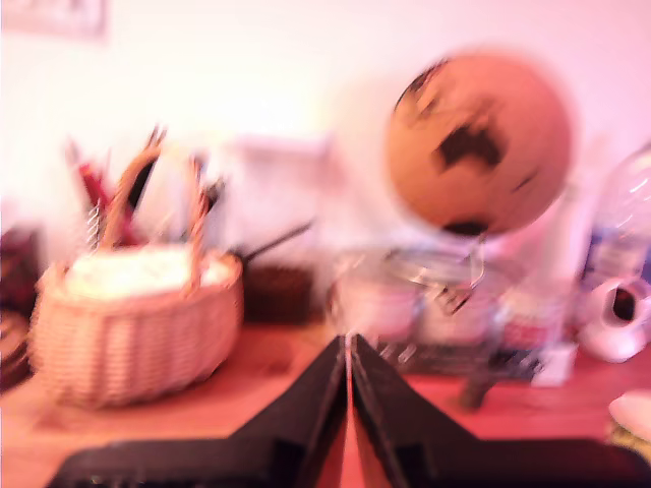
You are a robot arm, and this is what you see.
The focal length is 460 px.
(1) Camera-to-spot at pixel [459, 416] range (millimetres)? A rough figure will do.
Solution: 529 mm
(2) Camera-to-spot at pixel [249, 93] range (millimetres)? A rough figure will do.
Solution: 679 mm
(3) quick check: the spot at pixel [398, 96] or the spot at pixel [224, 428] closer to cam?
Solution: the spot at pixel [224, 428]
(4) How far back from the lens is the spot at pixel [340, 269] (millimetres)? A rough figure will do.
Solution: 641 mm
